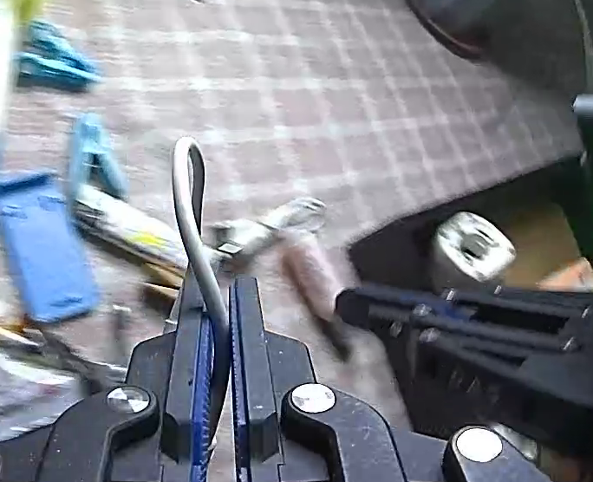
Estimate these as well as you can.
**Question:** Find the depth of the surface at (535, 133).
**Answer:** 55.5 centimetres

**Question:** Find the depth of the surface at (215, 184).
**Answer:** 32.0 centimetres

**Question:** Find the depth of the surface at (174, 24).
**Answer:** 34.3 centimetres

**Question:** Find the depth of the surface at (400, 166).
**Answer:** 41.4 centimetres

**Question:** Find the depth of the surface at (53, 60).
**Answer:** 27.1 centimetres

**Question:** Find the depth of the surface at (555, 405).
**Answer:** 14.4 centimetres

**Question:** How far from the camera would you say the surface at (309, 465) is?
**Answer:** 7.6 centimetres

